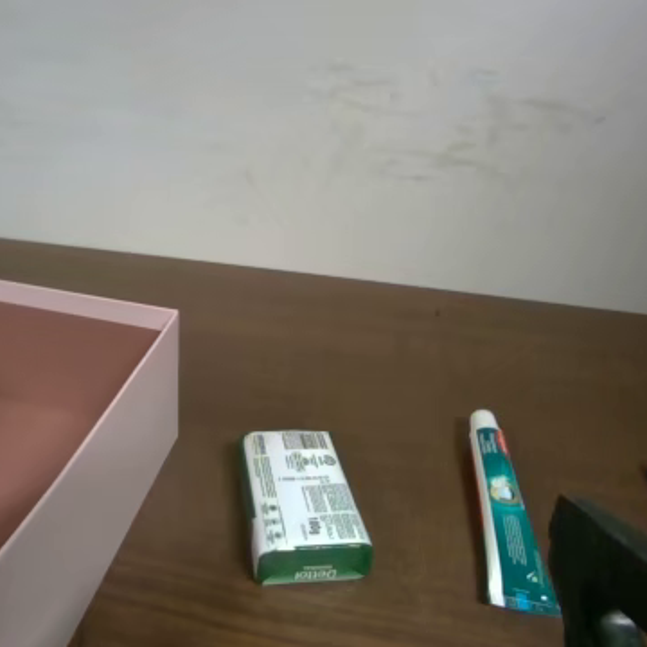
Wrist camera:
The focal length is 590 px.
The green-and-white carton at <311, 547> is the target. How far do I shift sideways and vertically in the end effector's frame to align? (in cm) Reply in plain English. Go 3.2 centimeters to the right and 13.9 centimeters down.
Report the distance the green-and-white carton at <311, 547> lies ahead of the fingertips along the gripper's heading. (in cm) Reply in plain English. About 13.4 centimeters along the axis.
